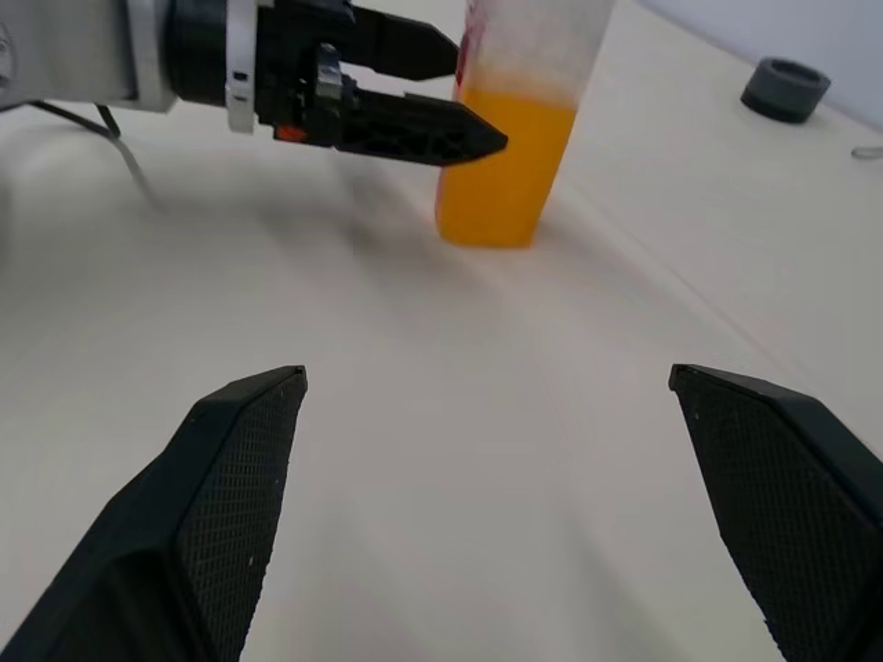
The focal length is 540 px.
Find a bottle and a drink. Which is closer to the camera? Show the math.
Bottle: pixel (529, 54), depth ≈ 23.0 cm
Drink: pixel (491, 199), depth ≈ 26.8 cm
Depths: 23.0 < 26.8
Closer: bottle
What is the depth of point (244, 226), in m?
0.27
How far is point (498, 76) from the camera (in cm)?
23.4
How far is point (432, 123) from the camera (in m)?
0.23
